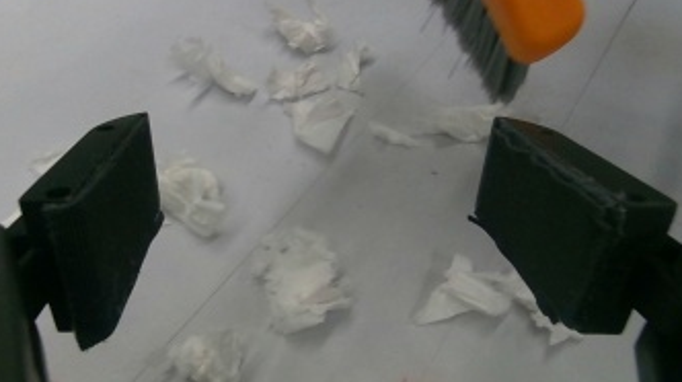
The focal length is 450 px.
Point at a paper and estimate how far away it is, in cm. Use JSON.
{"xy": [196, 60], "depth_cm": 26.7}
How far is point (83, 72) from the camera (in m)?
0.28
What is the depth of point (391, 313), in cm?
19.7
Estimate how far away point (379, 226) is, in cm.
22.2
